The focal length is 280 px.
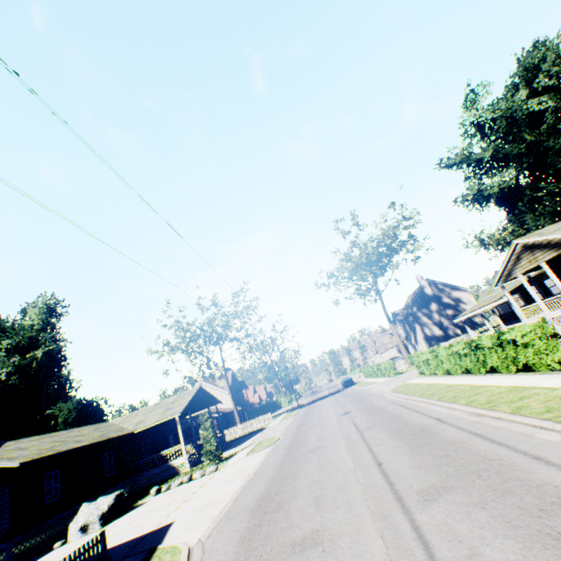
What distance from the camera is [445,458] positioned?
6.85m

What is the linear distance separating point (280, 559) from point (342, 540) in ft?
4.17

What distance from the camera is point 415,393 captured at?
16.5 meters

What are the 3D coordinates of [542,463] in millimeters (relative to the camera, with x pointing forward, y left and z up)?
(5152, -4806, -3357)

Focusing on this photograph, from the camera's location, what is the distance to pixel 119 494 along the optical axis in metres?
16.0

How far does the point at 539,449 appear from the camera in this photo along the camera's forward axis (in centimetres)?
565

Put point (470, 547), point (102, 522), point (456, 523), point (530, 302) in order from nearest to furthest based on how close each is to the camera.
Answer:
point (470, 547) → point (456, 523) → point (102, 522) → point (530, 302)

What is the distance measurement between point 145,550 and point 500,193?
62.3 metres

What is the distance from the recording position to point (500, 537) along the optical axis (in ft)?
12.6

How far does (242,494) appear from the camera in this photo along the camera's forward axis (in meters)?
10.4

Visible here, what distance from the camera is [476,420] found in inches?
340

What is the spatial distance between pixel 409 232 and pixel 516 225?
22412 mm

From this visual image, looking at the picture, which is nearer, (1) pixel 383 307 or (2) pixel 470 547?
(2) pixel 470 547

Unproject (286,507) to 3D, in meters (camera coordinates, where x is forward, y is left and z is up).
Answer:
(7.72, -0.16, -6.24)

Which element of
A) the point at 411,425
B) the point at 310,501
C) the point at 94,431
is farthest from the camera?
the point at 94,431

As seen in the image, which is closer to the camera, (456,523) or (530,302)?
(456,523)

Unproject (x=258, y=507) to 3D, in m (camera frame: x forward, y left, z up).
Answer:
(8.49, 0.68, -6.89)

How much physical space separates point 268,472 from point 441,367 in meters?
13.3

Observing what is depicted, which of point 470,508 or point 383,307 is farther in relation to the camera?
point 383,307

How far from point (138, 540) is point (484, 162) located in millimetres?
64676

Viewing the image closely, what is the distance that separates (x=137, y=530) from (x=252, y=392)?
212ft

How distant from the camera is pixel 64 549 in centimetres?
1320

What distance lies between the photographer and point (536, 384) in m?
9.34
